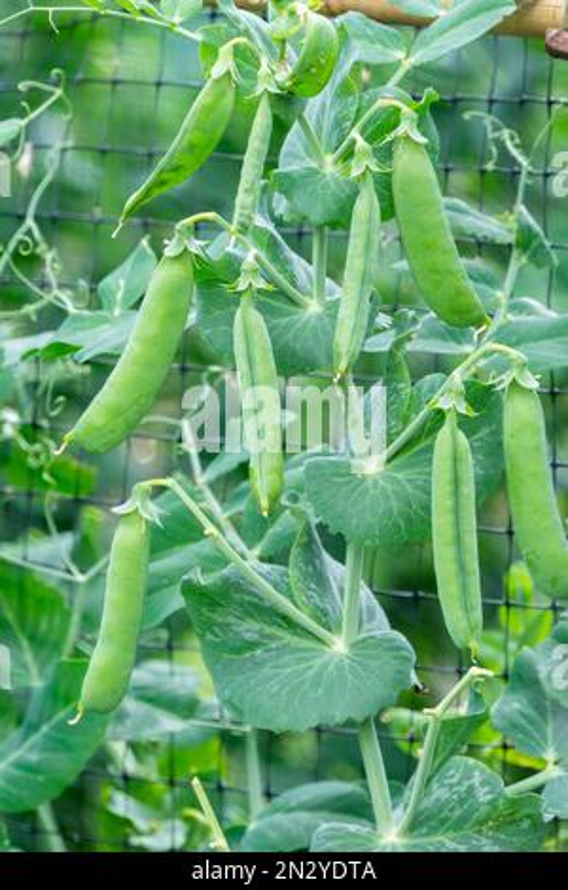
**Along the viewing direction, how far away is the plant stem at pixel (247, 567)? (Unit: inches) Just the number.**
34.5

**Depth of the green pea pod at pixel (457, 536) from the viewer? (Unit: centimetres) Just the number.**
81.2

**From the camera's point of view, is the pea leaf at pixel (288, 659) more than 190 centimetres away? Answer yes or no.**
No

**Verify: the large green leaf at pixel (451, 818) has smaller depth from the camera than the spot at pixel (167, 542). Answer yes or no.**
Yes

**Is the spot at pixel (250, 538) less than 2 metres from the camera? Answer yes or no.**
Yes

